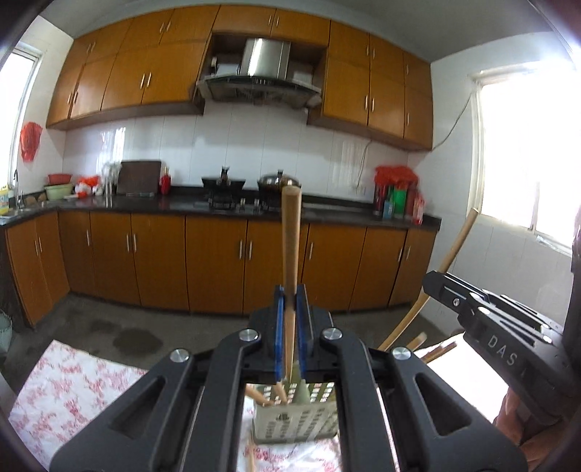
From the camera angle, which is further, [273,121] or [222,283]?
[273,121]

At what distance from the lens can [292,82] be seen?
3.967 feet

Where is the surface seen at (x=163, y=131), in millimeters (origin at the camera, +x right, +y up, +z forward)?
(-1064, 892, 1518)

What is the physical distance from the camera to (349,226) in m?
1.433

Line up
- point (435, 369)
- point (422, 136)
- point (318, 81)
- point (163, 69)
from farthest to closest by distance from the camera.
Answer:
point (422, 136) → point (318, 81) → point (163, 69) → point (435, 369)

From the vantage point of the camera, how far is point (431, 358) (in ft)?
0.489

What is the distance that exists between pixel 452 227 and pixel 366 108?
3.801 feet

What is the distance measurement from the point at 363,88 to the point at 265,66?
0.760 m

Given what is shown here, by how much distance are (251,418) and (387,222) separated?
1.615 metres

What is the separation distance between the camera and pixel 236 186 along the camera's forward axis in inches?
56.69

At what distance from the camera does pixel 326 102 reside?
1376 millimetres

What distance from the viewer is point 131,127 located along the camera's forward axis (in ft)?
4.705

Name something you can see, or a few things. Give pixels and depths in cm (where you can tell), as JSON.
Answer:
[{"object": "pale green perforated utensil holder", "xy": [294, 418], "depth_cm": 19.5}, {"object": "pink floral cloth", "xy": [73, 392]}, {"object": "wooden chopstick", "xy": [291, 232]}, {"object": "dark counter", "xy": [182, 203]}, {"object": "grey floor", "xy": [109, 320], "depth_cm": 110.2}]

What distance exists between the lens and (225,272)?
1.349m

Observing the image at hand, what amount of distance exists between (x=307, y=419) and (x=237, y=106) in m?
1.960

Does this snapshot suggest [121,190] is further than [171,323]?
Yes

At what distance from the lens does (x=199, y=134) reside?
1594 mm

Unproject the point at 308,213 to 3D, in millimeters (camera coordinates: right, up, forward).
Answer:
(132, 157, 1489)
